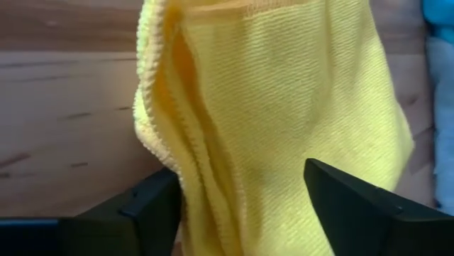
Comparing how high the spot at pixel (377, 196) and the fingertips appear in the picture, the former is lower.
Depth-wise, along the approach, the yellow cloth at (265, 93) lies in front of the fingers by 3.0 cm.
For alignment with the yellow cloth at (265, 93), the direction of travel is right.
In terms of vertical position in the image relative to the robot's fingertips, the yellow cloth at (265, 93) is further up.
